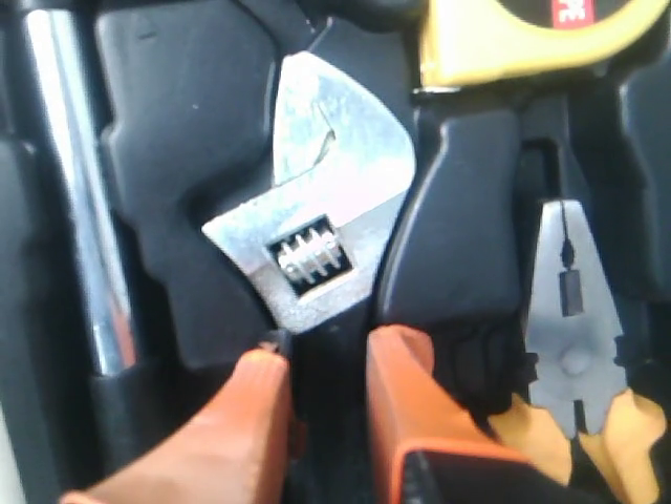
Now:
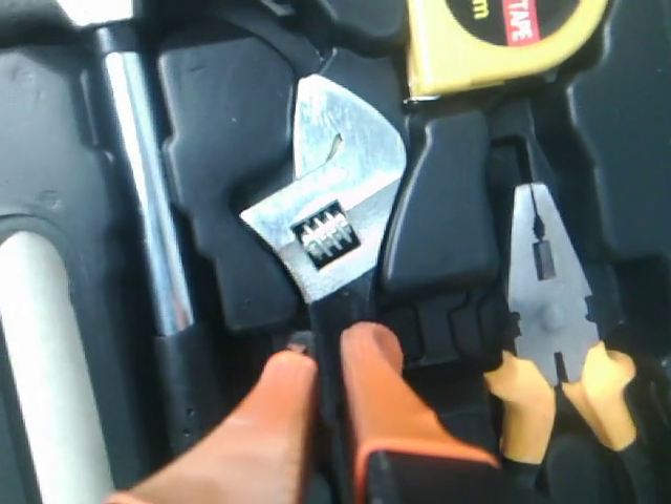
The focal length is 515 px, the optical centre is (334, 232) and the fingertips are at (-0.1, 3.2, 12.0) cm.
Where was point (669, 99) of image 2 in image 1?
out of view
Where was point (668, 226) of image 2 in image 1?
out of view
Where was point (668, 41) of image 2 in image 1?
out of view
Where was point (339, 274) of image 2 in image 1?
[323, 305]
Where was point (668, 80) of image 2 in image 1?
out of view
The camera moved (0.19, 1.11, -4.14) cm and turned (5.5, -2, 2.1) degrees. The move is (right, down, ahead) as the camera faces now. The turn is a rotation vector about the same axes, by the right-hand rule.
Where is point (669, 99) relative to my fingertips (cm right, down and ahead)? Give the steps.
Same point in image 1: out of view, so can't triangulate
Depth: about 14.3 cm
Right of the camera = (x - centre x) * depth / focal length = (669 - 334) * 14.3 / 515 = 9.3 cm
Down from the camera = (y - centre y) * depth / focal length = (99 - 232) * 14.3 / 515 = -3.7 cm
Offset = (right, down, depth) - fingertips = (9.3, -3.7, 14.3) - (-0.1, 3.2, 12.0) = (9.4, -6.9, 2.3) cm
Would the fingertips close on that exact spot? no
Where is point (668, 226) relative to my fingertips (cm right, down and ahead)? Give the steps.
Same point in image 1: out of view, so can't triangulate
Depth: about 14.4 cm
Right of the camera = (x - centre x) * depth / focal length = (668 - 334) * 14.4 / 515 = 9.3 cm
Down from the camera = (y - centre y) * depth / focal length = (226 - 232) * 14.4 / 515 = -0.2 cm
Offset = (right, down, depth) - fingertips = (9.3, -0.2, 14.4) - (-0.1, 3.2, 12.0) = (9.4, -3.4, 2.4) cm
Would the fingertips close on that exact spot? no
